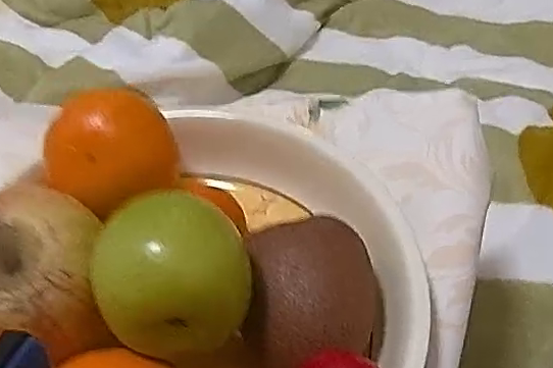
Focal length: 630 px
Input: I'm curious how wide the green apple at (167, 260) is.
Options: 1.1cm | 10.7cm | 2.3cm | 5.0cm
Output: 5.0cm
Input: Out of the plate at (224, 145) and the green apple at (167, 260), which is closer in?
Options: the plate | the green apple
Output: the green apple
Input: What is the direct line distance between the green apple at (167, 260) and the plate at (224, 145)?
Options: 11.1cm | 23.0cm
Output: 11.1cm
